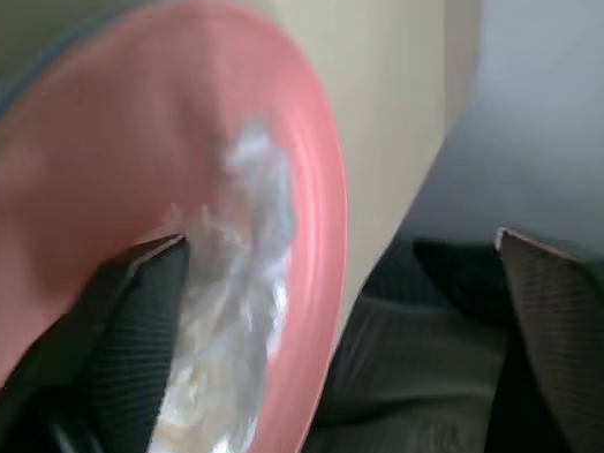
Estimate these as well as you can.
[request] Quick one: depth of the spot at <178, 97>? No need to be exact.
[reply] ~5 inches.
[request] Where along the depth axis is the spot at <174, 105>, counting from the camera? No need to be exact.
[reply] ~5 inches.
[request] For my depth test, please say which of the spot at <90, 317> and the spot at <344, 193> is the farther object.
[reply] The spot at <344, 193>.
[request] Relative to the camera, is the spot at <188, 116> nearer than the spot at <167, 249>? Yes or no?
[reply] No.
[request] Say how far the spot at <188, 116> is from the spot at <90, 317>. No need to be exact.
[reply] ~3 inches.
